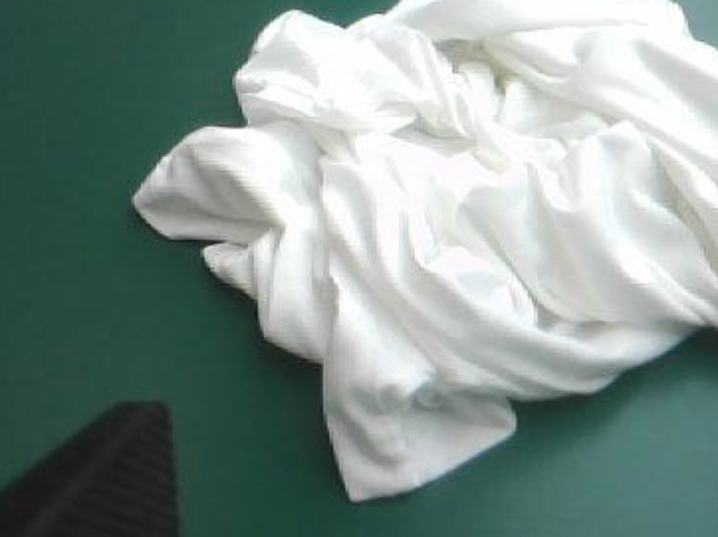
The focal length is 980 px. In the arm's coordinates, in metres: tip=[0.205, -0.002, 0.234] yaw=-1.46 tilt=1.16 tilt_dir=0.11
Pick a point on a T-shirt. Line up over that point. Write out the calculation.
T-shirt: at (617, 199)
Going straight down, the gripper lands: below the image
Offset right in the image ≈ 0.059 m
Offset up in the image ≈ 0.186 m
Image right, in the arm's axes = (cos(yaw), sin(yaw)) = (cos(-1.46), sin(-1.46)) = (0.111, -0.994)
Image up, in the arm's axes = (-sin(yaw), cos(yaw)) = (0.994, 0.111)
Move = offset right × image right + offset up × image up = 0.059 × (0.111, -0.994) + 0.186 × (0.994, 0.111) = (0.191, -0.038) m
New position = tip + move = (0.205, -0.002) + (0.191, -0.038) = (0.396, -0.040) m
Distance to move = √(0.191² + (-0.038)²) = 0.195 m
Lined up already (within 0.02 m)? 0.195 ≥ 0.02, so no
